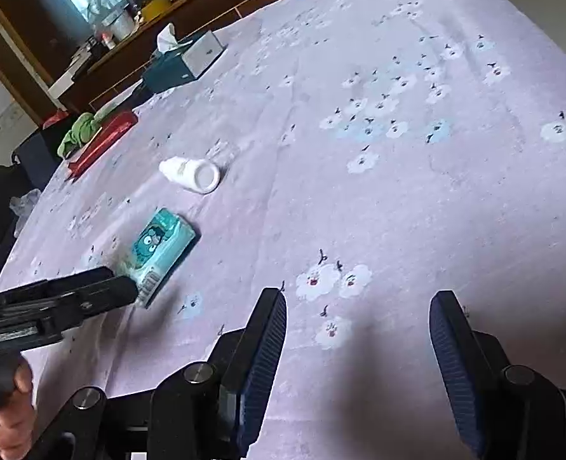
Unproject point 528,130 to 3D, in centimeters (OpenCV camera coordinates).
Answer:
(13.7, -5.5, 18.4)

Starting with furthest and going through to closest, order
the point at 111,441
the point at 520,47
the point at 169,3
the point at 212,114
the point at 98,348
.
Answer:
the point at 169,3 > the point at 212,114 > the point at 98,348 > the point at 520,47 > the point at 111,441

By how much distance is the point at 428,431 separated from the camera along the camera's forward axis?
0.131m

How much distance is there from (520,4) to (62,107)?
2358 millimetres

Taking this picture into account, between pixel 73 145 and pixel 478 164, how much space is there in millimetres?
845

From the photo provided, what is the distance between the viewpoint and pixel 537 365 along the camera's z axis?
0.392ft

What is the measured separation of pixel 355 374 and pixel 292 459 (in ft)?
0.163

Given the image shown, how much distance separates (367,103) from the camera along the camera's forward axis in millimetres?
295

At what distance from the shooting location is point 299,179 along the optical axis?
0.914ft

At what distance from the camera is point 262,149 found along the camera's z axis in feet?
1.101

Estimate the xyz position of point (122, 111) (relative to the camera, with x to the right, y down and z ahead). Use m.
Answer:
(-0.321, -0.220, 0.694)

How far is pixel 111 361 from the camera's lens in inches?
10.69

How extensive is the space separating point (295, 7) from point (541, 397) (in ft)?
2.263

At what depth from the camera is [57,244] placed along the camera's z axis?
506 millimetres

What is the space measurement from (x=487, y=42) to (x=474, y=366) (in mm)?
282

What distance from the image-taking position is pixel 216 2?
3.429 feet

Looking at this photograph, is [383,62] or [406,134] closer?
[406,134]

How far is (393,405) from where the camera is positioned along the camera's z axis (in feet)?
0.483

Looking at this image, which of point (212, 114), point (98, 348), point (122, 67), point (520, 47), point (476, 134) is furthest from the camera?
point (122, 67)

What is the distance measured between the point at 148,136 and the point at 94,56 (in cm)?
104.5

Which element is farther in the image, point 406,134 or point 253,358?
point 406,134

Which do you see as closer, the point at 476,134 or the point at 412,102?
the point at 476,134

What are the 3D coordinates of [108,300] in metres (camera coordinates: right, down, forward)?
(-0.108, 0.043, 0.219)
